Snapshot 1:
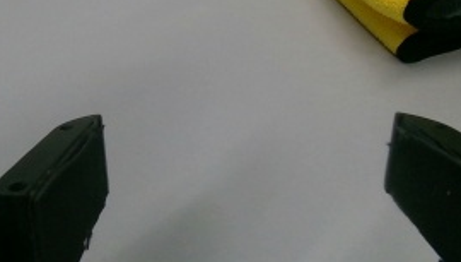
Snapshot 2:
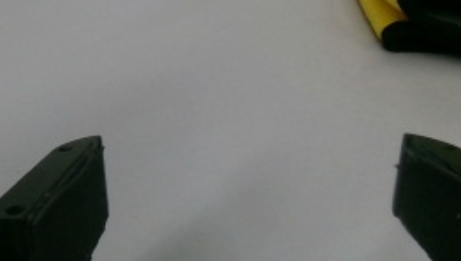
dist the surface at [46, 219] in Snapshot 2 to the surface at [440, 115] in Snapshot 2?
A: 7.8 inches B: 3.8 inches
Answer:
A
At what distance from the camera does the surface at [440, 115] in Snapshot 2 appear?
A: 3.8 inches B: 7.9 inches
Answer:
B
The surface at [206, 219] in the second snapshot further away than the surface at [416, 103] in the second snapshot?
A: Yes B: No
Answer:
B
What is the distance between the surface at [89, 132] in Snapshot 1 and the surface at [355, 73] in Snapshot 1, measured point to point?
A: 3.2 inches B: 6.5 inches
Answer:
B
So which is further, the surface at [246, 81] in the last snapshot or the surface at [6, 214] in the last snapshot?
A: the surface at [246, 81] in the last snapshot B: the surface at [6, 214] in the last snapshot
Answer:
A
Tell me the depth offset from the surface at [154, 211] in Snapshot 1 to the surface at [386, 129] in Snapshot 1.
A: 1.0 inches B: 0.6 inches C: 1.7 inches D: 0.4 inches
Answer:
C
